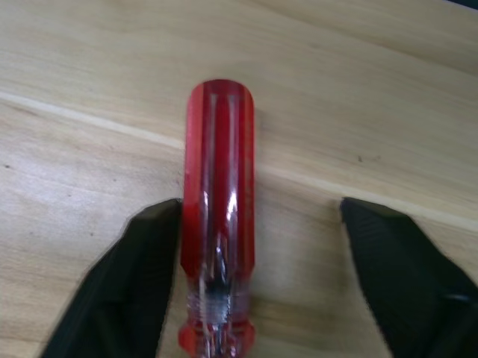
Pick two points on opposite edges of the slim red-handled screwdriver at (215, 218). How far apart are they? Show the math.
Real span ~ 2.2 cm
Edges: (182, 218), (254, 218)
Apparent span = 254 - 182 = 72 px
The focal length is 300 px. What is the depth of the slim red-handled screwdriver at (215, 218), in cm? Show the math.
Distance from the camera = focal length * real span / apparent span = 300 * 2.2 / 72 = 9.2 cm
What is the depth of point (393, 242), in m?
0.071
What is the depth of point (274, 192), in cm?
10.7
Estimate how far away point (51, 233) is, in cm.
9.8
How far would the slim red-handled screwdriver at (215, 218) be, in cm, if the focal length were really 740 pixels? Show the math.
Distance from the camera = focal length * real span / apparent span = 740 * 2.2 / 72 = 22.6 cm
